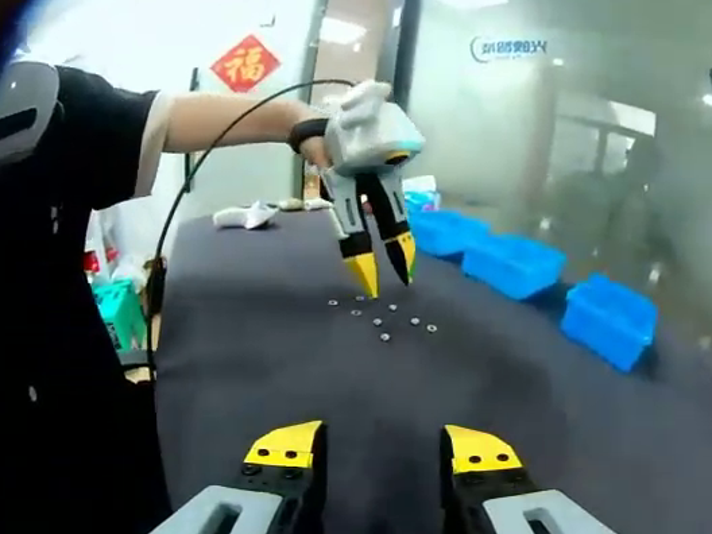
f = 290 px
what depth is pixel 607,437 at
Answer: about 12.6 centimeters
Who is nearer to the camera, pixel 448,409 or pixel 324,236?
Answer: pixel 448,409
what is distance between pixel 244,77 and pixel 279,449
Answer: about 191.1 centimeters
In this picture, how far from the camera is pixel 279,449?
Answer: about 7.5 centimeters
For my depth test, please say which of pixel 244,77 and pixel 341,274 is the farther object.
Answer: pixel 244,77
How far from the camera would you say pixel 174,324 is?
Answer: about 24.5 centimeters
Measure the straight-line distance from pixel 448,409 to pixel 607,437.
Answer: about 14.3 centimeters
What's the length of the vector from pixel 341,274 to pixel 174,324?
Answer: about 21.9 centimeters
